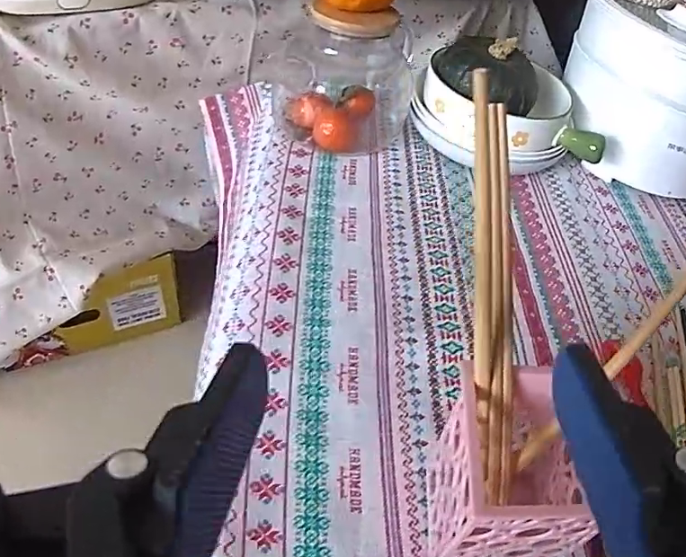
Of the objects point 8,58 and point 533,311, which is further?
point 8,58

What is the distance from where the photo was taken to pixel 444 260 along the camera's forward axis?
42.1 centimetres

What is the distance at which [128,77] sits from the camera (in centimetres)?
52.6

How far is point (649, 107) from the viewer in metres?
0.448

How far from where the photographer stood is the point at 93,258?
566 millimetres

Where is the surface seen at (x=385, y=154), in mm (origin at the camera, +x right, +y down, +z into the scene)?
(39, -117, 509)

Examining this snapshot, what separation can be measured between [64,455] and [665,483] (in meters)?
0.655

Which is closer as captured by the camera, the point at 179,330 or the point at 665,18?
the point at 665,18

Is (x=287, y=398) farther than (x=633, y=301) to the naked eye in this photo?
No

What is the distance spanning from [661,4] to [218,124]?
1.659 feet

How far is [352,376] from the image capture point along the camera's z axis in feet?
1.113

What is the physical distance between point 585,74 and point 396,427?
1.323ft

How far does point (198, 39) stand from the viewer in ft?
1.767

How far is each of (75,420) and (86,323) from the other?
0.121m

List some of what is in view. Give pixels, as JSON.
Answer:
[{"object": "pink lattice holder", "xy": [510, 490]}]

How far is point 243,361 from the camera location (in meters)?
0.112

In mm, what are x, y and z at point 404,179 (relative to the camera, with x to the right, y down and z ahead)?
(54, -88, 485)

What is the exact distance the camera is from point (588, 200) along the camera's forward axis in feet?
1.655
